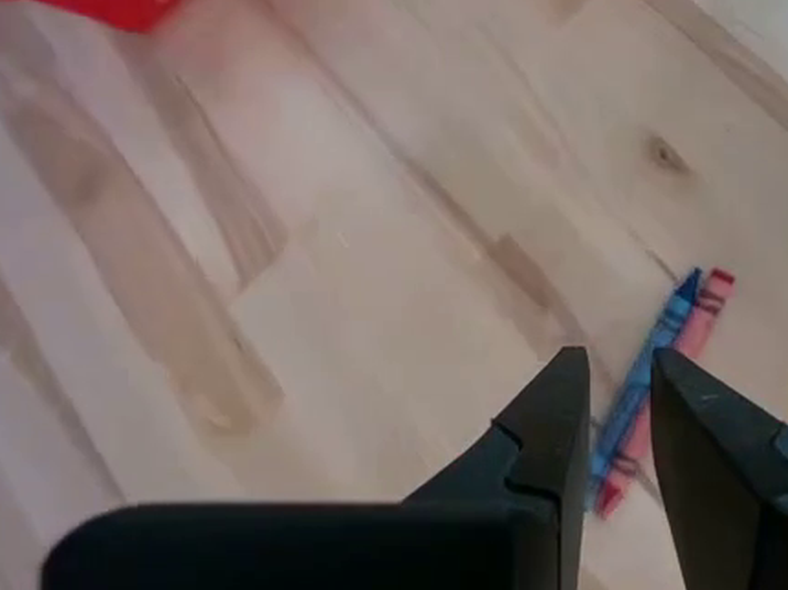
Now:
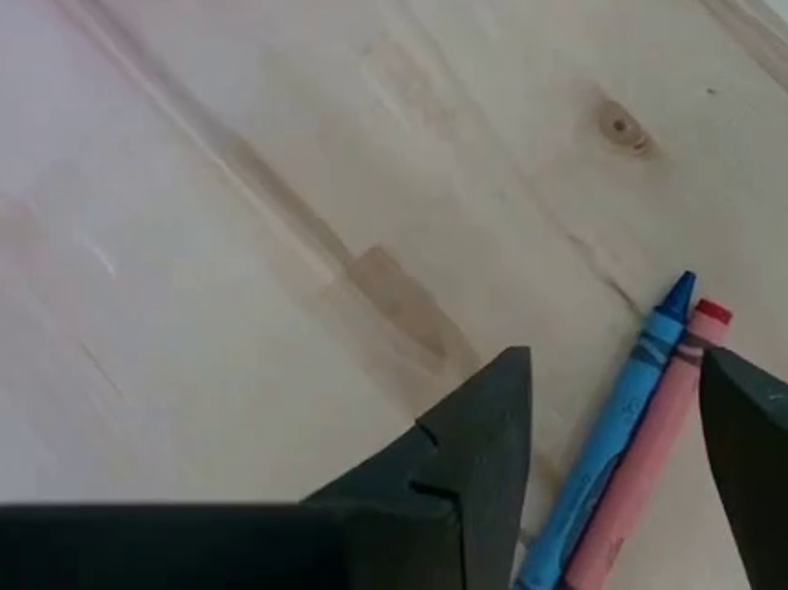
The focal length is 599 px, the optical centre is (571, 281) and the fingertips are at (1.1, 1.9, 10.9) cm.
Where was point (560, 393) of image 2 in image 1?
[620, 333]
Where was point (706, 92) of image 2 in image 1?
[724, 129]
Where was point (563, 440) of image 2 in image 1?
[620, 364]
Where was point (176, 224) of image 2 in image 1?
[388, 220]
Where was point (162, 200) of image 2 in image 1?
[379, 205]
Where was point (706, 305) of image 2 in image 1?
[718, 272]
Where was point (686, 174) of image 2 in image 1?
[710, 187]
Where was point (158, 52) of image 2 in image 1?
[372, 106]
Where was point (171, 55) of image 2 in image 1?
[382, 113]
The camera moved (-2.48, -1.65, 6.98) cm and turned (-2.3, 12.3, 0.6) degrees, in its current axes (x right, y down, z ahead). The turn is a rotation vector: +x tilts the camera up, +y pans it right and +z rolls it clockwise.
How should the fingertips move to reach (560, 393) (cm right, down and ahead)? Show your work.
Match in image 1: (620, 333)
Lens distortion: small
Corrected for the turn = (620, 333) rotated by (2.3, -12.3, -0.6) degrees = (491, 309)
Shift in y = 309 − 393 = -84 px
Pixels from centre = 309 − 281 = 28 px
Depth = (focal length × move down − pixels from centre × move ahead) / shift = (599 × (-1.65) − 28 × 6.98) / (-84) = (-988.35 − 195.44) / (-84) = -1183.79 / (-84) = 14.1 cm
Right of the camera = (x − centre x) × depth / focal length = (560 − 571) × 14.1 / 599 = -0.3 cm
Down from the camera = (y − centre y) × depth / focal length = (393 − 281) × 14.1 / 599 = 2.6 cm
From the fingertips = (right, down, depth) − fingertips = (-0.3, 2.6, 14.1) − (1.1, 1.9, 10.9) = (-1.4, 0.7, 3.2) cm
Would closing now pinch that exact spot? no
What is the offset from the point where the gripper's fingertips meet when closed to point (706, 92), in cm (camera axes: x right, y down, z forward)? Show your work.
Match in image 1: (724, 129)
Lens distortion: small
Corrected for the turn = (724, 129) rotated by (2.3, -12.3, -0.6) degrees = (591, 107)
Shift in x = 591 − 706 = -115 px
Pixels from centre = 591 − 571 = 20 px
Depth = (focal length × move right − pixels from centre × move ahead) / shift = (599 × (-2.48) − 20 × 6.98) / (-115) = (-1485.52 − 139.6) / (-115) = -1625.12 / (-115) = 14.1 cm
Right of the camera = (x − centre x) × depth / focal length = (706 − 571) × 14.1 / 599 = 3.2 cm
Down from the camera = (y − centre y) × depth / focal length = (92 − 281) × 14.1 / 599 = -4.4 cm
From the fingertips = (right, down, depth) − fingertips = (3.2, -4.4, 14.1) − (1.1, 1.9, 10.9) = (2.1, -6.3, 3.2) cm
Would closing now pinch that exact spot? no
